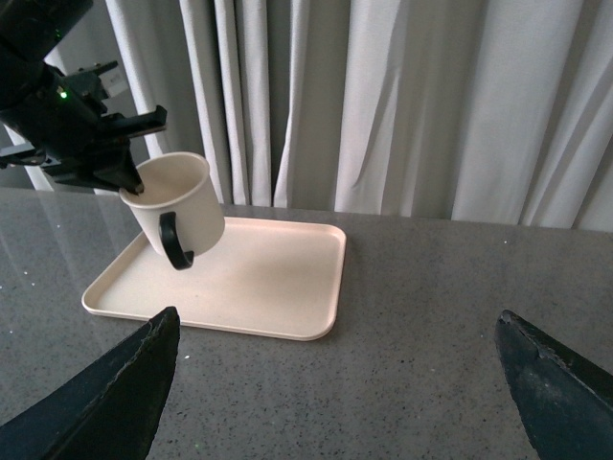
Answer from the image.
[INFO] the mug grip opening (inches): 3.3
